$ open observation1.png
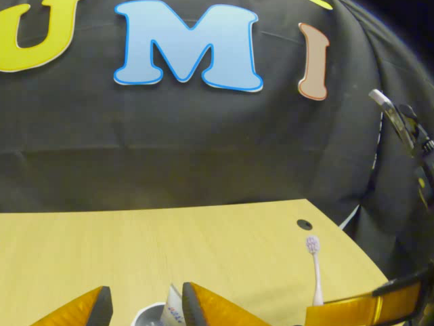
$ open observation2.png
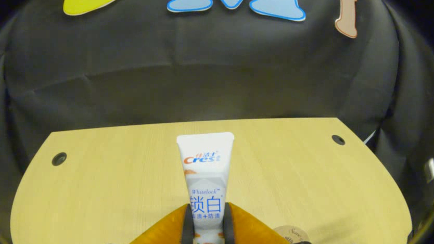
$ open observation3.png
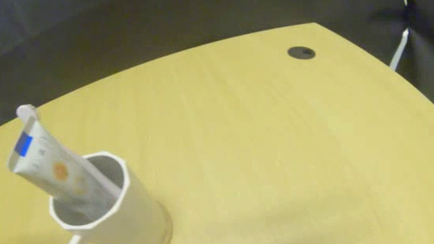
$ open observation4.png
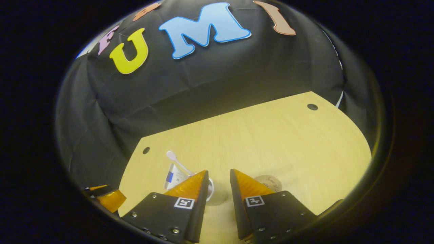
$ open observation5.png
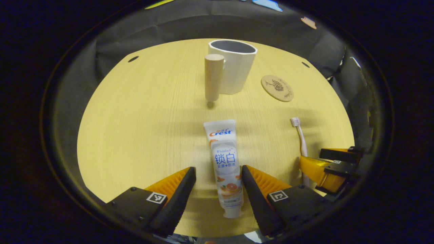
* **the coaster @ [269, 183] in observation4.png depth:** 0.24 m
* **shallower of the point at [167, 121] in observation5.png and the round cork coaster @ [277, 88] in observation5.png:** the point at [167, 121] in observation5.png
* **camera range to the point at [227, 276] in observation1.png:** 0.38 m
